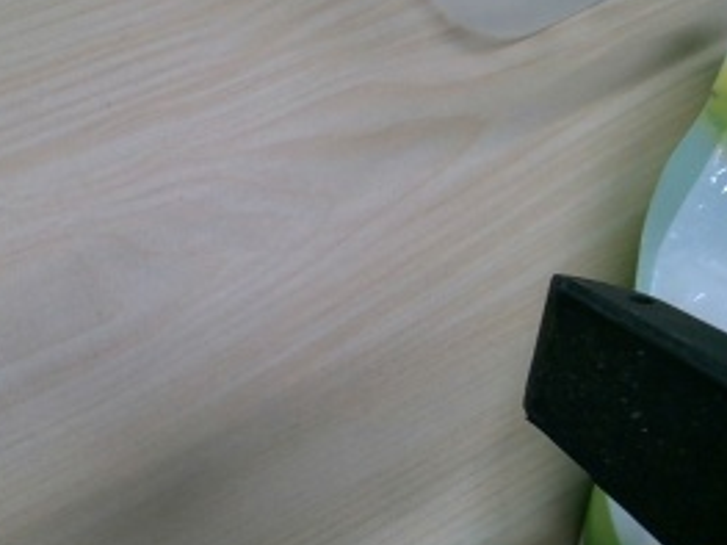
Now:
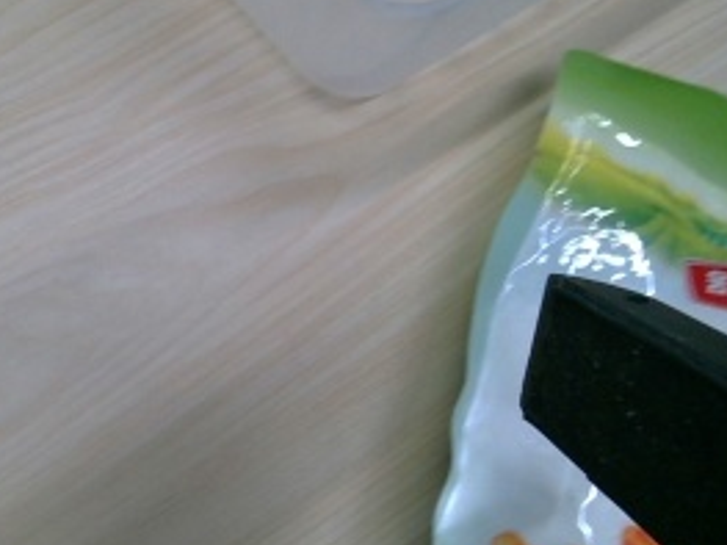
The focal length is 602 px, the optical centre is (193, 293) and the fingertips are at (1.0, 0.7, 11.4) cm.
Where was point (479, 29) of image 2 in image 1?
out of view
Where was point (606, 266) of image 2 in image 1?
out of view
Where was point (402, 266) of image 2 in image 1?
[548, 211]
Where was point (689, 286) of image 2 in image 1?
out of view
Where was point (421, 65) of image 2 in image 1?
[568, 12]
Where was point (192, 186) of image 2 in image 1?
[324, 116]
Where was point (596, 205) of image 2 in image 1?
out of view
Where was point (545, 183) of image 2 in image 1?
[720, 129]
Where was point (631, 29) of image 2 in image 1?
out of view
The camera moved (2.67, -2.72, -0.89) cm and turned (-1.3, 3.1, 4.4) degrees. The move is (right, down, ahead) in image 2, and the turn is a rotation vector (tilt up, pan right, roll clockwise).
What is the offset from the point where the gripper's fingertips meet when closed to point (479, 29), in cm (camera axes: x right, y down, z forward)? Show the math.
In image 1: out of view, so can't triangulate
Depth ≈ 21.1 cm
Right of the camera ≈ 10.1 cm
Down from the camera ≈ -9.4 cm
Offset = (right, down, depth) - fingertips = (10.1, -9.4, 21.1) - (1.0, 0.7, 11.4) = (9.1, -10.1, 9.7) cm
If I closed now, would that point be between the fingertips? no
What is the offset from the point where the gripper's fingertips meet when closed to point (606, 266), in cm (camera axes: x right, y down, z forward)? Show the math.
In image 1: out of view, so can't triangulate
Depth ≈ 17.6 cm
Right of the camera = (x - centre x) × depth / focal length = (606 - 193) × 17.6 / 602 = 12.1 cm
Down from the camera = (y - centre y) × depth / focal length = (266 - 293) × 17.6 / 602 = -0.8 cm
Offset = (right, down, depth) - fingertips = (12.1, -0.8, 17.6) - (1.0, 0.7, 11.4) = (11.1, -1.5, 6.2) cm
If I closed now, would that point be between the fingertips? no
